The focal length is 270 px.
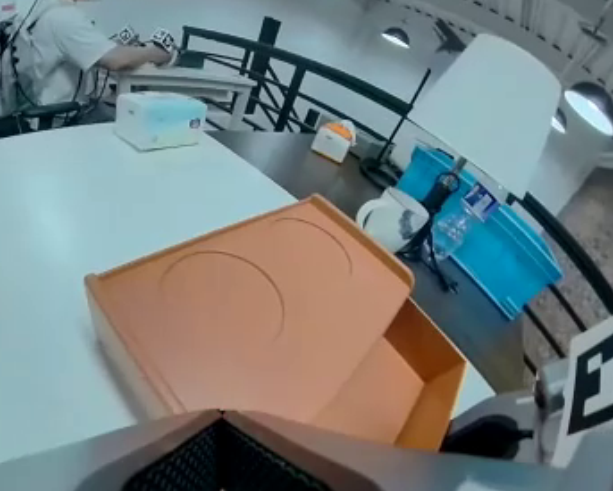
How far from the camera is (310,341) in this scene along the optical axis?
167 mm

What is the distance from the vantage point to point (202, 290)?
0.506ft

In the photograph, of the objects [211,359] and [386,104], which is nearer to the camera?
[211,359]

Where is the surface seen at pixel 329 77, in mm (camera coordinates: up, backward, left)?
(953, -1520, -179)

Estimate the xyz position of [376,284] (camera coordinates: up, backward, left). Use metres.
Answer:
(-0.034, -0.250, -0.063)

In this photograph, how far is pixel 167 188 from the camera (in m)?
0.338

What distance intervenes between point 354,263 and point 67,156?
1.406 feet

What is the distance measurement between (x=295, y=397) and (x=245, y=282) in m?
0.079

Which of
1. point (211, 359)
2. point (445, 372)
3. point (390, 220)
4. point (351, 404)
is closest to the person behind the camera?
point (211, 359)

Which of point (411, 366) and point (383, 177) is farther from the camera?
point (383, 177)

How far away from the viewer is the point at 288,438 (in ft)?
0.247

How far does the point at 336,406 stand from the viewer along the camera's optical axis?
21.6 cm

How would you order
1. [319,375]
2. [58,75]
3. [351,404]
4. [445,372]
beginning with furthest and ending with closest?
[58,75] → [445,372] → [351,404] → [319,375]

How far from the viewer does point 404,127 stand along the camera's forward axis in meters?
0.951

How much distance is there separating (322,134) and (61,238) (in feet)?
2.191

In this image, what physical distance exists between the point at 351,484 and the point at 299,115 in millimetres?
3821

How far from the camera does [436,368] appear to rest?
0.904 feet

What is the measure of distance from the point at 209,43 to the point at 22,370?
3.253 meters

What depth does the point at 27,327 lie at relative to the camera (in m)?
0.126

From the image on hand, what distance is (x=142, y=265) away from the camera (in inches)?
5.74

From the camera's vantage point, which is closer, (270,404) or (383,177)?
(270,404)

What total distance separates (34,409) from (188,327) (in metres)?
0.129

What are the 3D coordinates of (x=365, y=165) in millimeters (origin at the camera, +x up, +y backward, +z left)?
(234, -830, -177)
